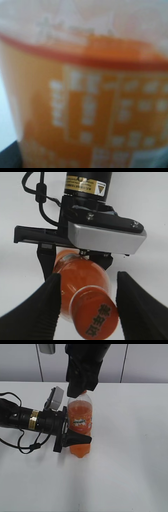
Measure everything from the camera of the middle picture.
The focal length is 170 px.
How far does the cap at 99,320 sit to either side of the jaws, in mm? right: 6
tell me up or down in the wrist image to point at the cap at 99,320 down
